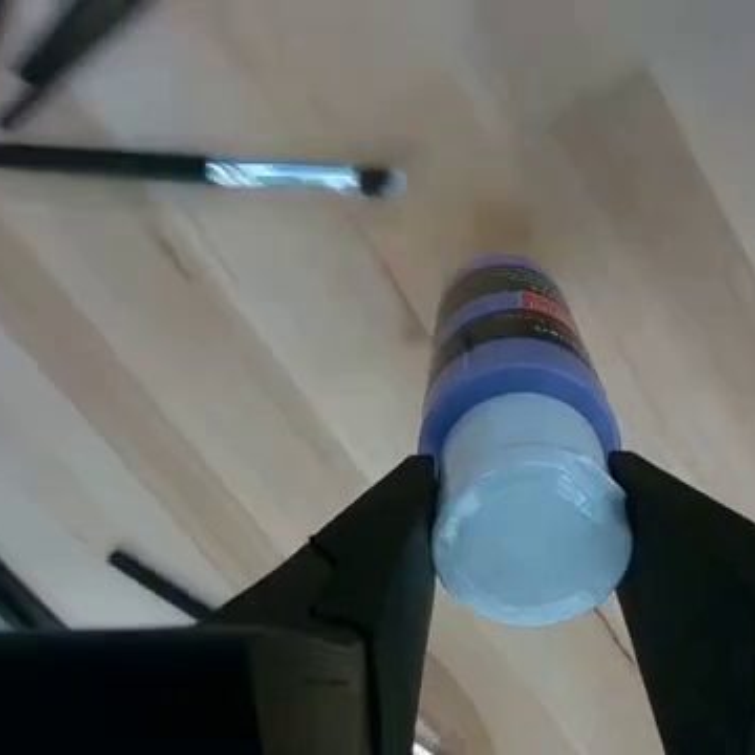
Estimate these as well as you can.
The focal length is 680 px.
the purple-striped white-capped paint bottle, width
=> 31 mm
